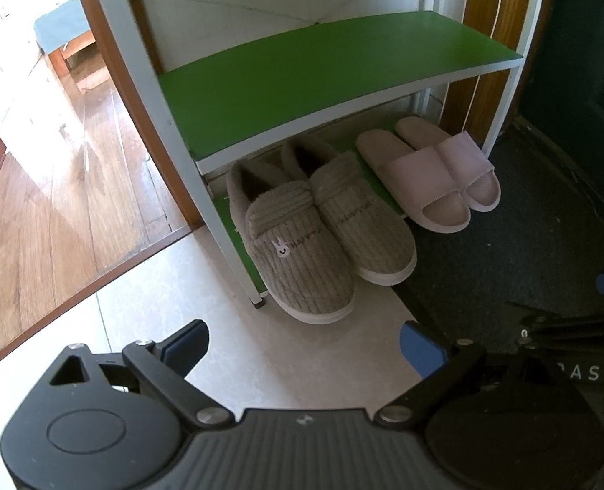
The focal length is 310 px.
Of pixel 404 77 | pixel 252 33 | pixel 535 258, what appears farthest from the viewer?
pixel 535 258

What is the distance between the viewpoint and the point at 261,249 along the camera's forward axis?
14.36 inches

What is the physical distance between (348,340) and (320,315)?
0.087 m

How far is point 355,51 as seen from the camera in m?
0.303

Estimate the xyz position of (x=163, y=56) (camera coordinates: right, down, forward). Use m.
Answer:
(-0.173, -0.234, 0.305)

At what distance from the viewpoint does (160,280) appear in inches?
18.51

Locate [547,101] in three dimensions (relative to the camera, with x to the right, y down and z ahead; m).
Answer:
(0.581, -0.350, 0.506)

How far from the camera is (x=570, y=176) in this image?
1.715ft

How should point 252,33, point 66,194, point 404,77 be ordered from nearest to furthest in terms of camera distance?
point 404,77 → point 252,33 → point 66,194

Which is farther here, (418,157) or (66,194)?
(66,194)

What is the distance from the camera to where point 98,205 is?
1.919 ft

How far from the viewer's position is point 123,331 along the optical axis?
42.6 centimetres

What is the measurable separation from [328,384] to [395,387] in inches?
3.59

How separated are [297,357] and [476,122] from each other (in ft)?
1.612

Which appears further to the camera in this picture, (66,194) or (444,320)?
(66,194)

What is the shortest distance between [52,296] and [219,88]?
532 millimetres

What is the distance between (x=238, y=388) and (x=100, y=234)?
0.423m

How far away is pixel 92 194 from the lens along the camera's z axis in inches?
23.89

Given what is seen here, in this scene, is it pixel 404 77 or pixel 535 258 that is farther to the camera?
pixel 535 258

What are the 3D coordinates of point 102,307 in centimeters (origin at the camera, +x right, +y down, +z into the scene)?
(-34.4, 10.5, 44.7)

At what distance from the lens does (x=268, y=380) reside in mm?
387

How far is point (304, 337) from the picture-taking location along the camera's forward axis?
0.415 metres

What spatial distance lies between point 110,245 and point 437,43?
2.116ft
